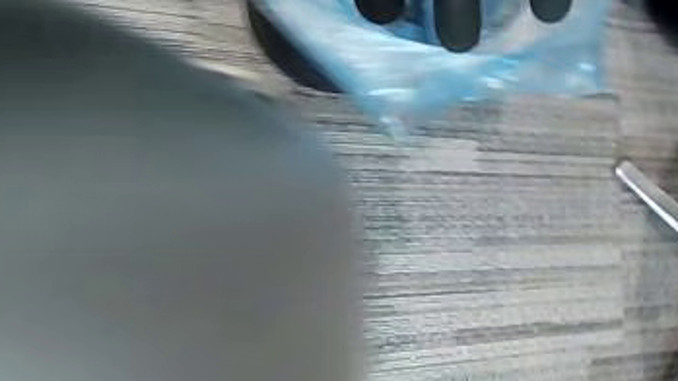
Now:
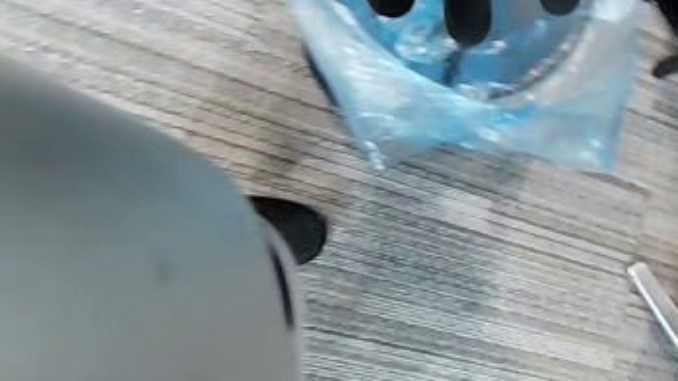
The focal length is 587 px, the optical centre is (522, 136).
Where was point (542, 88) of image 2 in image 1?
[519, 25]
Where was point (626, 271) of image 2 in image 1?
[614, 173]
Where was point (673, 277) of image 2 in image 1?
[656, 167]
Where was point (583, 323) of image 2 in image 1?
[587, 229]
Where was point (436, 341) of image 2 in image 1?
[460, 280]
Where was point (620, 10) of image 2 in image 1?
out of view
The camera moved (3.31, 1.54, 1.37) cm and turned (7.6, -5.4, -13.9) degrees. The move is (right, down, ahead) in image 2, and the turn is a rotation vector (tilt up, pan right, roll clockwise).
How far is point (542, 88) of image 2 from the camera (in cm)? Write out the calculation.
In image 1: (519, 25)
Lens distortion: small
Corrected for the turn = (519, 25) rotated by (-7.6, 5.4, 13.9) degrees = (591, 112)
Disparity in x = 591 - 542 = 49 px
Pixels from centre = 591 - 522 = 69 px
Depth = (focal length * move right - pixels from centre * move ahead) / disparity = (587 * 3.31 - 69 * 1.37) / 49 = (1942.97 - 94.53) / 49 = 1848.44 / 49 = 37.7 cm
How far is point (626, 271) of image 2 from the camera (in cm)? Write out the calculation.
In image 1: (614, 173)
Lens distortion: small
Corrected for the turn = (614, 173) rotated by (-7.6, 5.4, 13.9) degrees = (652, 282)
Disparity in x = 652 - 626 = 26 px
Pixels from centre = 652 - 522 = 130 px
Depth = (focal length * move right - pixels from centre * move ahead) / disparity = (587 * 3.31 - 130 * 1.37) / 26 = (1942.97 - 178.1) / 26 = 1764.87 / 26 = 67.9 cm
